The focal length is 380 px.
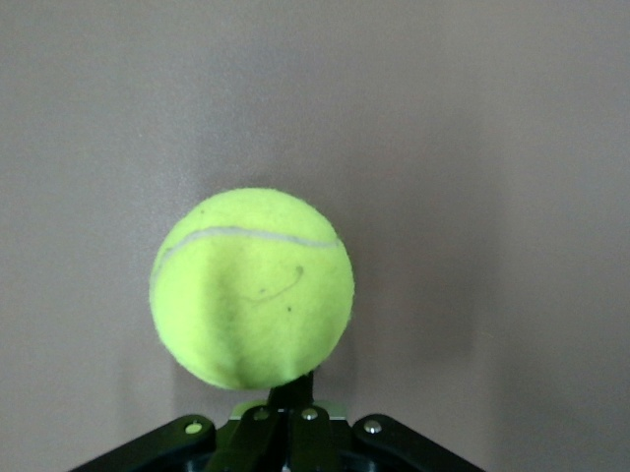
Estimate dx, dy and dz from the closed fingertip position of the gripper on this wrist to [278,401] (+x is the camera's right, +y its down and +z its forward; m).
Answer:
(-0.003, -0.007, -0.035)

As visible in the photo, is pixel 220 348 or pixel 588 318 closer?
pixel 220 348

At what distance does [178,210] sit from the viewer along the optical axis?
0.14 m

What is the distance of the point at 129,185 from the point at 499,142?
0.471 ft

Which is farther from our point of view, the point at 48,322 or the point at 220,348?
the point at 48,322

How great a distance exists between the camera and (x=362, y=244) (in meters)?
0.15

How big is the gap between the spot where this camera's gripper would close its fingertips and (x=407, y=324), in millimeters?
56

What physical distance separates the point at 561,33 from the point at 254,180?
135 millimetres

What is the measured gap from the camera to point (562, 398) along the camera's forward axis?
0.16 m

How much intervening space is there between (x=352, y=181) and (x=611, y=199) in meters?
0.11

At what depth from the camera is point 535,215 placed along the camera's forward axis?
153 millimetres

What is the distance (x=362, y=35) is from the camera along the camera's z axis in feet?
0.47

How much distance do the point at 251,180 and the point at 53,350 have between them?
9.8cm

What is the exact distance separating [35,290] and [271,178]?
3.81 inches

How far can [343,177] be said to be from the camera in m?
0.15

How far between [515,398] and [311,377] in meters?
0.09

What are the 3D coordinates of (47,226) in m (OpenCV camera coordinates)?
(-0.100, -0.005, 0.140)

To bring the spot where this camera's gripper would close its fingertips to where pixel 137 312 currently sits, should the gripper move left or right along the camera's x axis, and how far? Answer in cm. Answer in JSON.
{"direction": "left", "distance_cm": 5.8}

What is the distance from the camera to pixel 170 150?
14.2 centimetres

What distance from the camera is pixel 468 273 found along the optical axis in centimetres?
15.2

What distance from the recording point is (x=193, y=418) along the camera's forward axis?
11.3 cm

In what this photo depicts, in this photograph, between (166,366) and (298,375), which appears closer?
(298,375)

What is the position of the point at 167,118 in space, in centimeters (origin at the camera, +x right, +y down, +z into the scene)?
(-5.6, -4.5, 14.1)

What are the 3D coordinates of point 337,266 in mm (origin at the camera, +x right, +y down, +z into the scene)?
(6, 8, 115)
